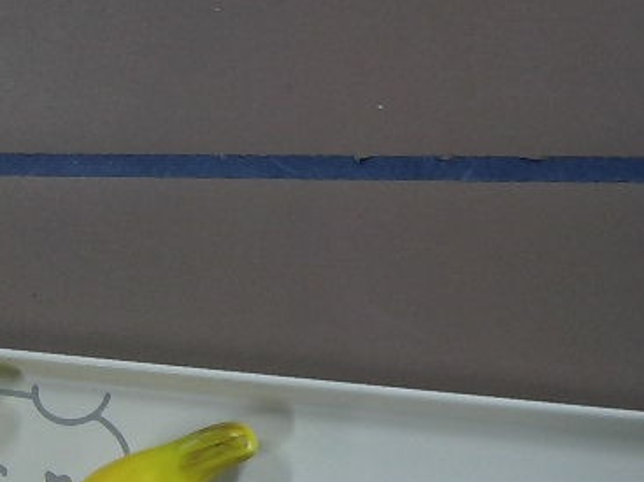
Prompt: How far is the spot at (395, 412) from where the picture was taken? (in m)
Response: 0.283 m

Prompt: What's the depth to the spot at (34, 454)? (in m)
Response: 0.304 m

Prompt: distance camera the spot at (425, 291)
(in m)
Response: 0.295 m

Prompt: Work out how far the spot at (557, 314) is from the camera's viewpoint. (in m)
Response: 0.283 m

